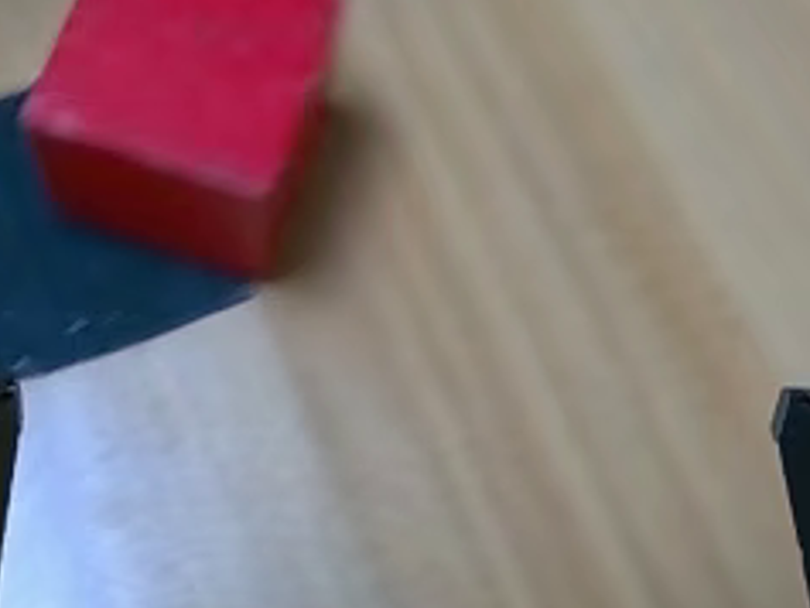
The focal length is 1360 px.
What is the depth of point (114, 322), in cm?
23.3
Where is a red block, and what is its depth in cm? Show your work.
Location: (179, 100)
Opposite edges: (56, 51), (312, 137)
Size in the image = √((312 - 56)² + (137 - 51)²) = 270 px
Actual size ≈ 4.1 cm
Depth = focal length · actual size / size in the image = 1360 · 4.1 / 270 = 20.7 cm
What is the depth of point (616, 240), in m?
0.24
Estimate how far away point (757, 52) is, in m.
0.25
